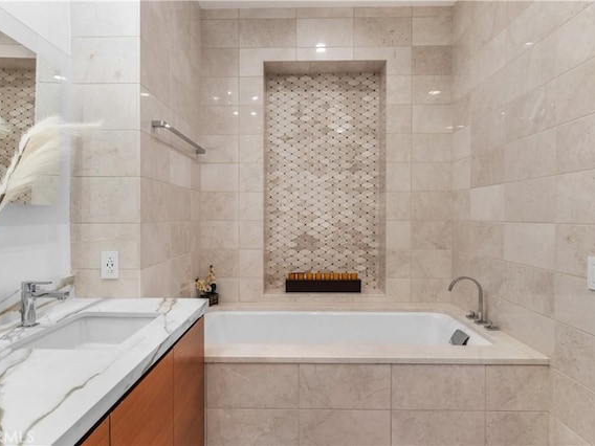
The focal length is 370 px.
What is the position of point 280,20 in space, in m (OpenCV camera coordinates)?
(-0.13, -1.51, 2.76)

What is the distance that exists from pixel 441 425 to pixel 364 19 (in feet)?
8.66

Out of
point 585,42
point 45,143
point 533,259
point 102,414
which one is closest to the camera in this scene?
point 102,414

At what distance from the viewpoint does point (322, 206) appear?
3016 millimetres

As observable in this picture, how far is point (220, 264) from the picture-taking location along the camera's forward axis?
2809 mm

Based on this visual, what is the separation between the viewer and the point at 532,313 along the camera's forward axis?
5.91 feet

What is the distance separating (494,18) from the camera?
2.16 meters

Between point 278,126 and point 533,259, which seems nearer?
point 533,259

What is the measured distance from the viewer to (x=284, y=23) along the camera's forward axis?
2.76 m

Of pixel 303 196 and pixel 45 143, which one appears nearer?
pixel 45 143

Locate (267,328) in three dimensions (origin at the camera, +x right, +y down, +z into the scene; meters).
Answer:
(-0.21, 0.74, 2.59)

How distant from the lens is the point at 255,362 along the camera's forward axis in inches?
66.2

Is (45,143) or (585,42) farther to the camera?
(585,42)

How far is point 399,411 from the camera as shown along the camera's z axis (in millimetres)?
1666

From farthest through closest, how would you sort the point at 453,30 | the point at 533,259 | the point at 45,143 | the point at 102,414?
the point at 453,30 > the point at 533,259 > the point at 45,143 > the point at 102,414

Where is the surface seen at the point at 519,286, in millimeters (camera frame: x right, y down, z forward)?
(1127, 323, 1912)

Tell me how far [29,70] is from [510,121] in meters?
2.22

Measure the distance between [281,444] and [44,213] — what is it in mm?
1423

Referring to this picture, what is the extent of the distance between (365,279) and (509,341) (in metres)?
1.26

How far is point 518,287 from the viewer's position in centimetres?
192

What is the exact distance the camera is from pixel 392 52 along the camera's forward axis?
9.08ft

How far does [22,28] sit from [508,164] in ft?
7.49

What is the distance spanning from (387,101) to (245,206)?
1.32 metres
